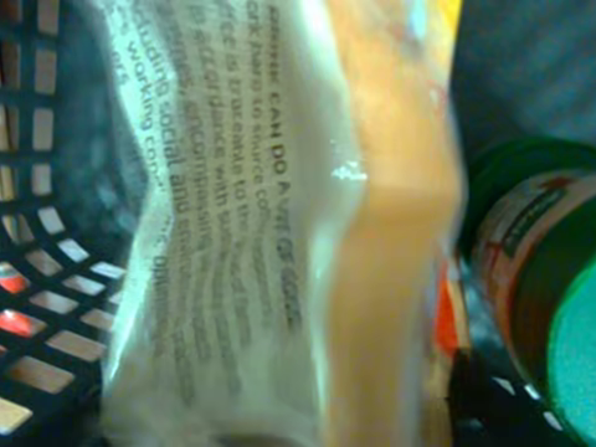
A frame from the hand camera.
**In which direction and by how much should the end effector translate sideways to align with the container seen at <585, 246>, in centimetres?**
Right by 5.7 cm.

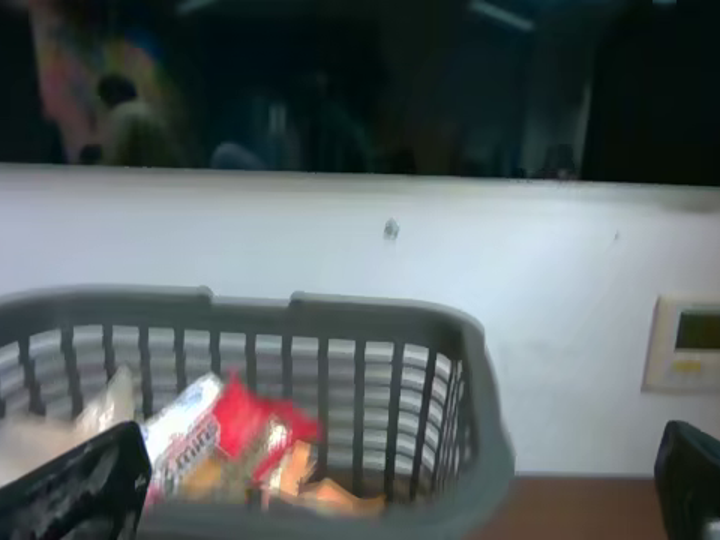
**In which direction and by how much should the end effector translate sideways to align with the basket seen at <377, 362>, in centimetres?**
Left by 3.2 cm.

